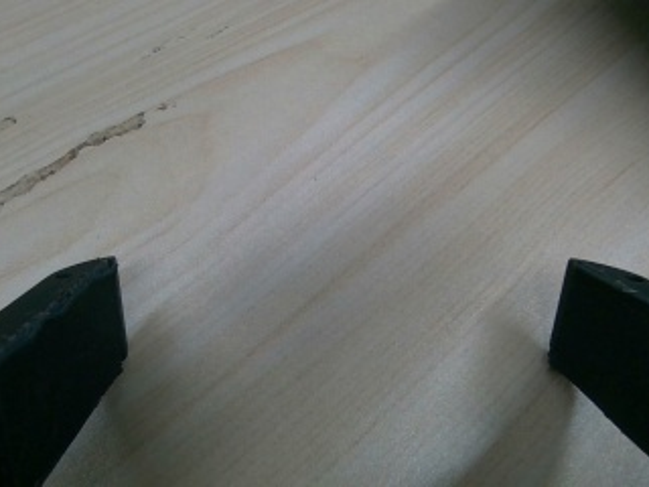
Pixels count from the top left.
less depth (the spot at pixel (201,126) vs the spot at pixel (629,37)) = the spot at pixel (201,126)
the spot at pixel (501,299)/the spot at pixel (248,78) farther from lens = the spot at pixel (248,78)
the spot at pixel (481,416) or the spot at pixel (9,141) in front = the spot at pixel (481,416)
